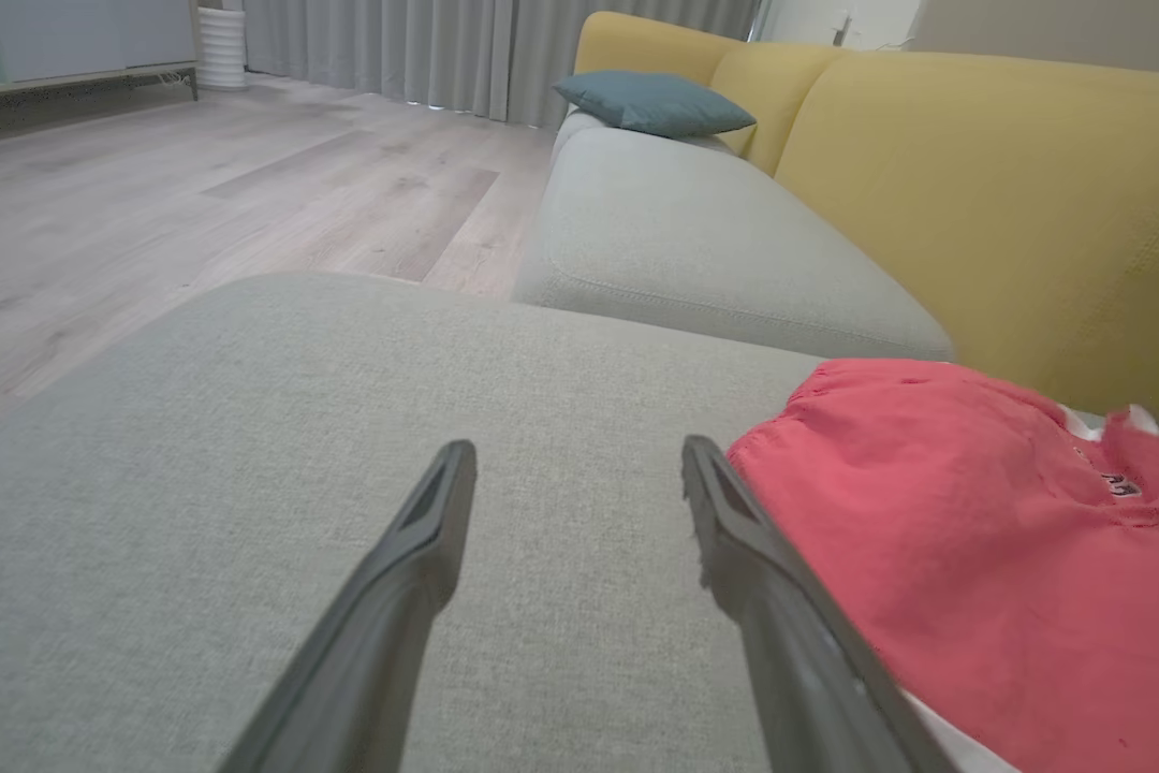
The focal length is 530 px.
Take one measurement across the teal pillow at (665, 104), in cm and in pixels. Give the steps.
Physical size ≈ 64.2 cm
Opposite edges: (558, 83), (755, 122)
Apparent size = √((755 - 558)² + (122 - 83)²) = 201 px
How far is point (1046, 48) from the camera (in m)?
1.001
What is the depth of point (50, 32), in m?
1.586
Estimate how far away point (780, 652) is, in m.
0.066
